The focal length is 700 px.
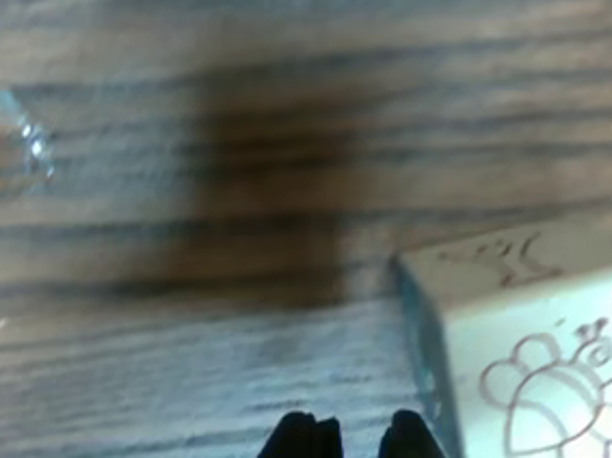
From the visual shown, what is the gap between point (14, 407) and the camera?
12.0 centimetres

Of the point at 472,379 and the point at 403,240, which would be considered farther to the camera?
the point at 403,240

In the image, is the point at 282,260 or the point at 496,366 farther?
the point at 282,260

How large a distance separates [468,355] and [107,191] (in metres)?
0.061

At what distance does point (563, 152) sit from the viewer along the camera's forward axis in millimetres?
116

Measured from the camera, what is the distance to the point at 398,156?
11.4cm

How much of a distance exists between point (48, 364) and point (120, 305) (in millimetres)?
16

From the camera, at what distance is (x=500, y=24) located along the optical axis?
0.363 feet

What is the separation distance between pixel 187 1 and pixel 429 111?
0.137ft

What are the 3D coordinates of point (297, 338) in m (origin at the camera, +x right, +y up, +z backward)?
(-0.001, -0.018, -0.121)

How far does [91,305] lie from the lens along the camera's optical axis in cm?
11.7

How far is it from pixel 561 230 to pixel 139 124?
0.227 ft

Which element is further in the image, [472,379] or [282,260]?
[282,260]

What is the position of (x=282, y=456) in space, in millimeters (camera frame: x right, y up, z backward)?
(-3, -26, -82)

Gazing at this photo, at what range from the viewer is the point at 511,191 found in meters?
0.117

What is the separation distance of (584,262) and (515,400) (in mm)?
21

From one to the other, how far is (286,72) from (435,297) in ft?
0.140

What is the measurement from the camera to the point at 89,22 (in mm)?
106

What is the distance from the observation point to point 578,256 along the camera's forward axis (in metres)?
0.098

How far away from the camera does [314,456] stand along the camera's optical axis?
0.083 metres

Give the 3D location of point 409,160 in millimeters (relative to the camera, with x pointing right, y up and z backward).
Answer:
(17, 11, -115)
